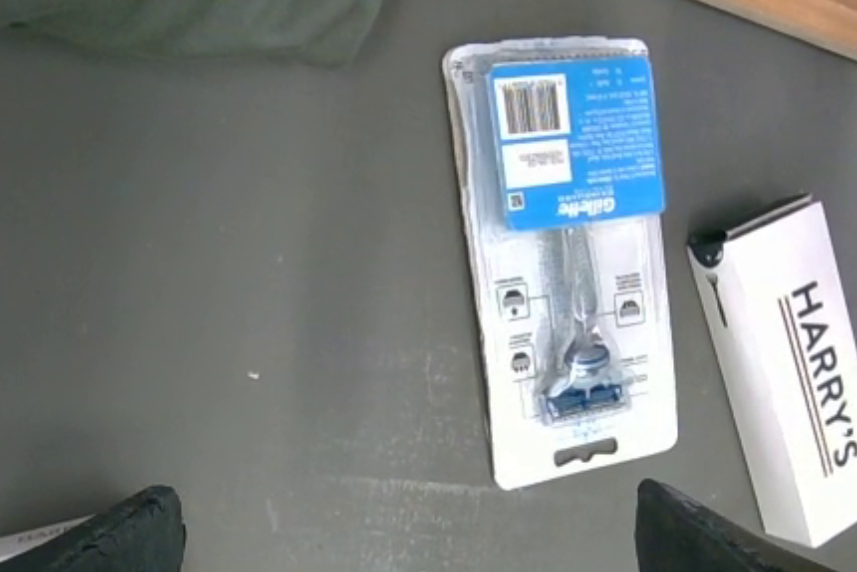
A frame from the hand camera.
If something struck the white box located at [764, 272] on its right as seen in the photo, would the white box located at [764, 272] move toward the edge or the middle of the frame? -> The middle
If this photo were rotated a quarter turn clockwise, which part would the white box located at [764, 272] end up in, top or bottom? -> Bottom
